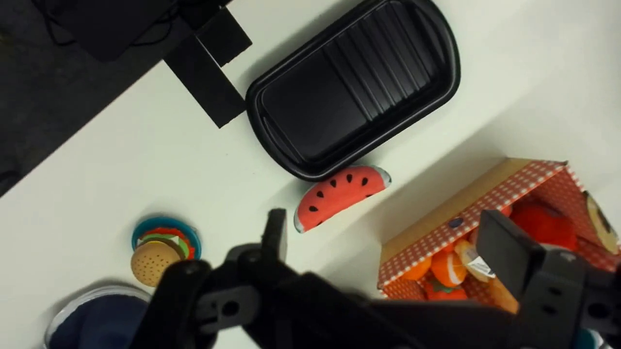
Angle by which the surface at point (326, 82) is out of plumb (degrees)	88°
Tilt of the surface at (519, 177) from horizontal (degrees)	79°
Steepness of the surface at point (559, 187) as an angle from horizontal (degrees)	77°
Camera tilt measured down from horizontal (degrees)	69°
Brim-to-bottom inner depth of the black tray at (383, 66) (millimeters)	27 millimeters
